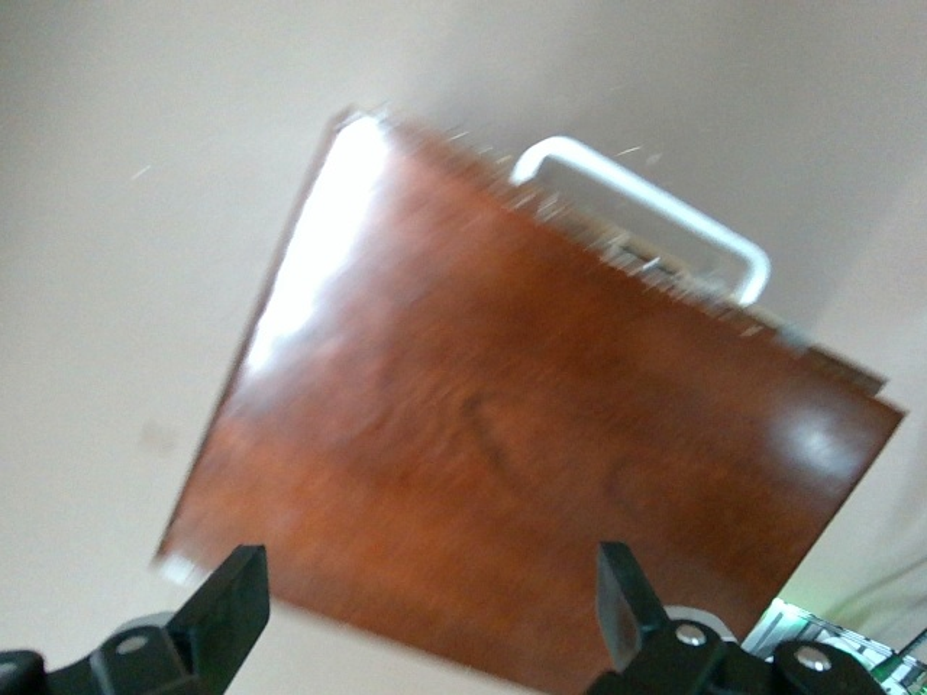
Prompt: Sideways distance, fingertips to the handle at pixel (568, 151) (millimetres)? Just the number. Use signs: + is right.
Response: +93

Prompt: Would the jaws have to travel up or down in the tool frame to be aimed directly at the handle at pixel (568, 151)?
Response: up

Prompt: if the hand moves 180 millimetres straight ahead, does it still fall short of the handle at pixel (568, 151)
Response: yes

